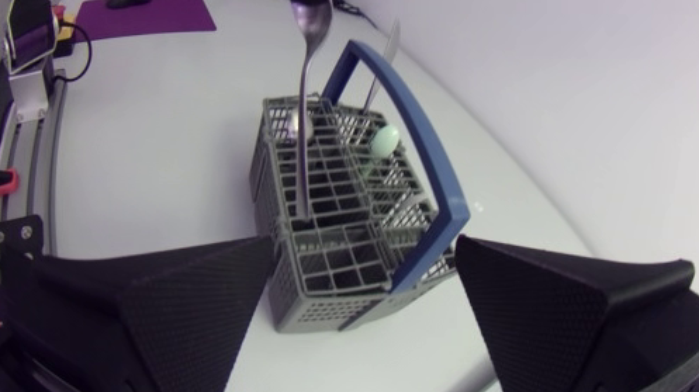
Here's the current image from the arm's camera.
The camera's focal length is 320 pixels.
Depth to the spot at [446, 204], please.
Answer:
7.0 in.
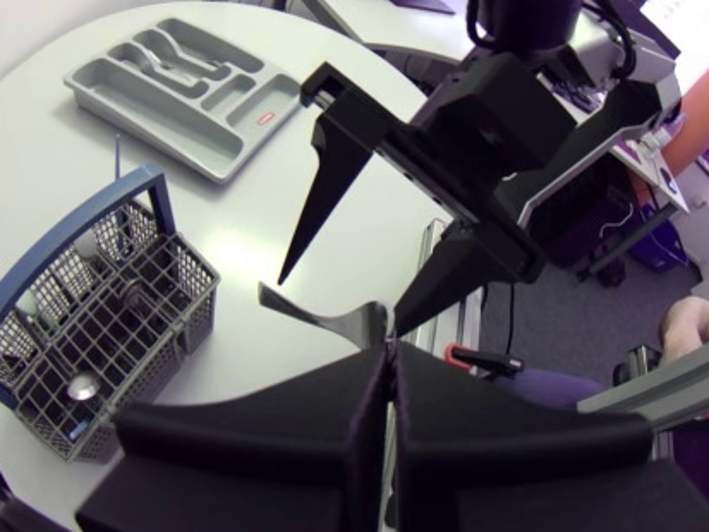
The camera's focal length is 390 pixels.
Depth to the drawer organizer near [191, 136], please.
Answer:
21.4 in.
